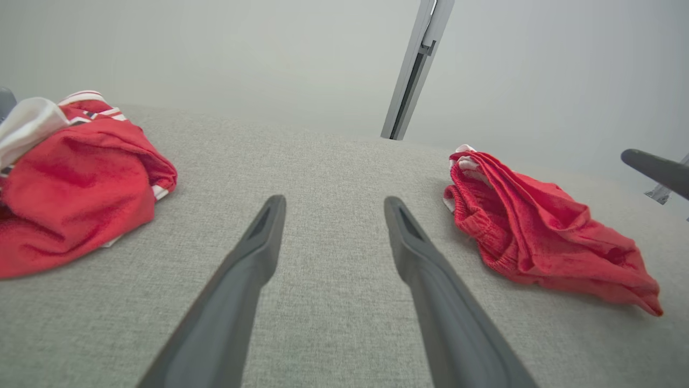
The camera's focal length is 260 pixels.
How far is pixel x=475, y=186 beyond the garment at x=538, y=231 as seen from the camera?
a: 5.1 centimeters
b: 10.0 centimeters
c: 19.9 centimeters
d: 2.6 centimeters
a
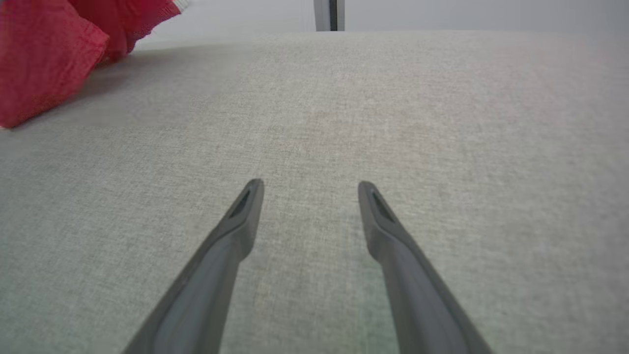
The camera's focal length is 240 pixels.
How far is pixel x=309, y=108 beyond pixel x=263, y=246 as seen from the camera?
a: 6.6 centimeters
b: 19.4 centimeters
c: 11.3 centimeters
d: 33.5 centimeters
a
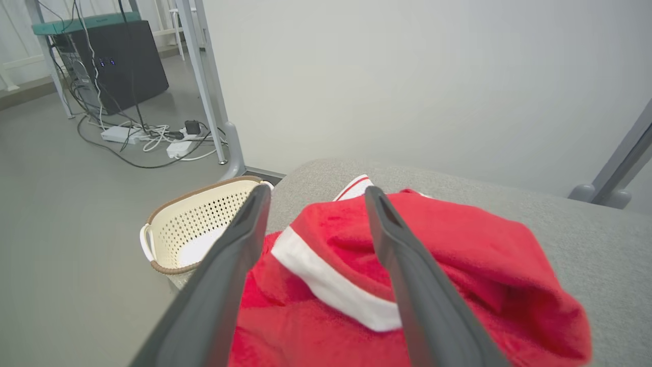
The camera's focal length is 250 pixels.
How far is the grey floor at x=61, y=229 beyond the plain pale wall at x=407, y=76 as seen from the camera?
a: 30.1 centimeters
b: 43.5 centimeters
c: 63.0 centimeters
a
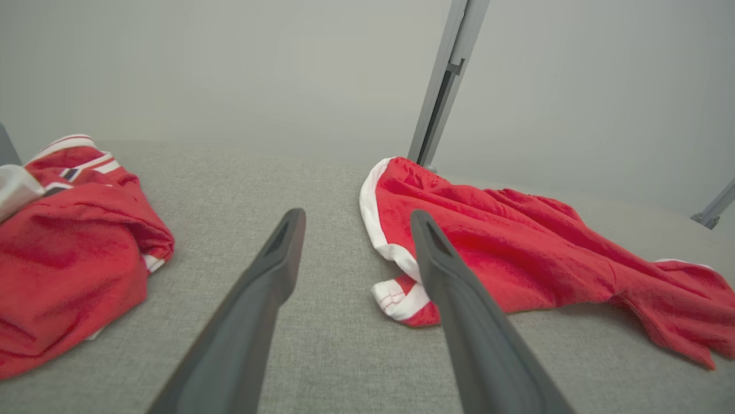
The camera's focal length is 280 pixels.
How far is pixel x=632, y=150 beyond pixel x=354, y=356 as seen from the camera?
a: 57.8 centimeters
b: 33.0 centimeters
a
